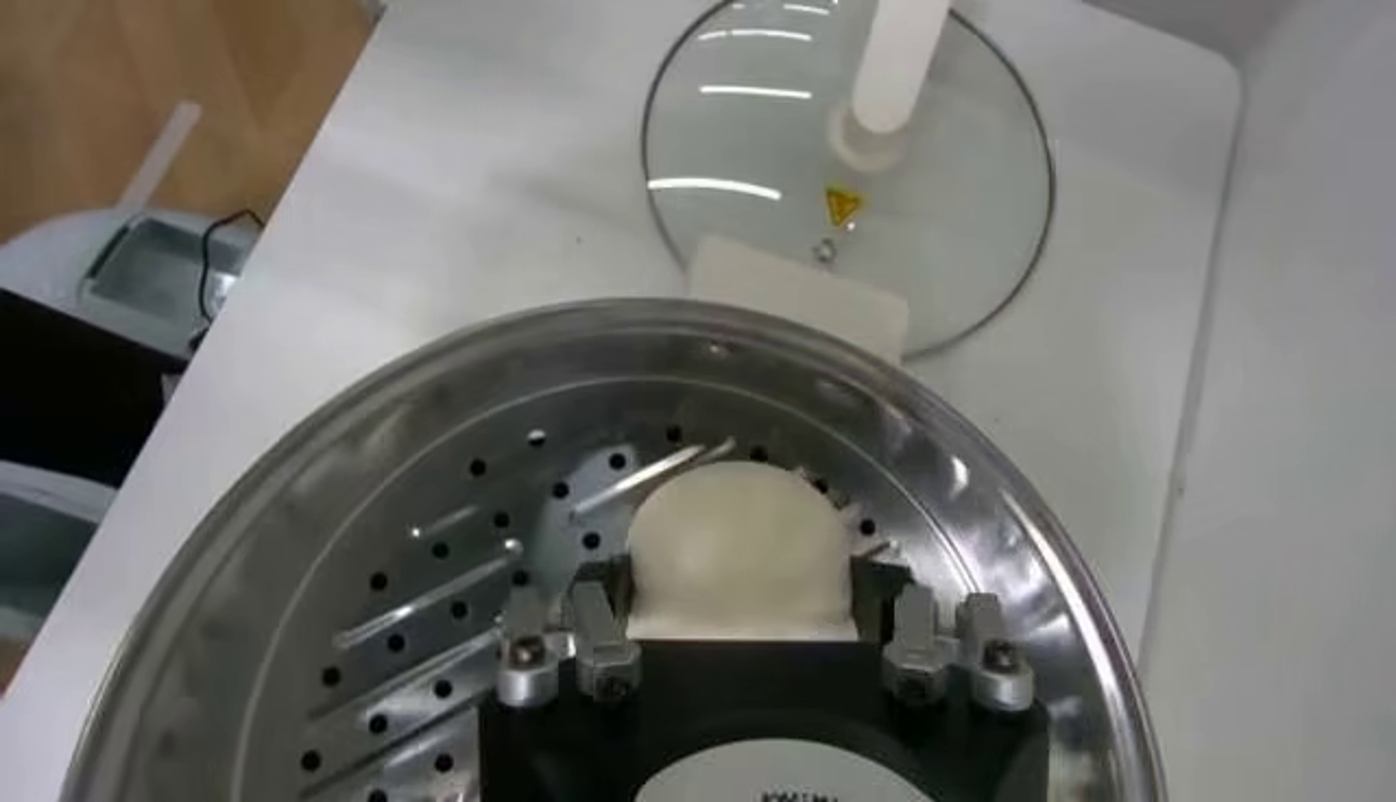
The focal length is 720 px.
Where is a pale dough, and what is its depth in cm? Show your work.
Position in the image: (738, 539)
Edges: (631, 551), (847, 551)
Size in pixels = 847 - 631 = 216 px
True size ≈ 6.9 cm
Distance from the camera = focal length × true size / size in pixels = 720 × 6.9 / 216 = 23.0 cm
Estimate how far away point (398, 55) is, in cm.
48.1
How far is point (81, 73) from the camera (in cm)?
124.7
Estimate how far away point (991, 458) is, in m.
0.216
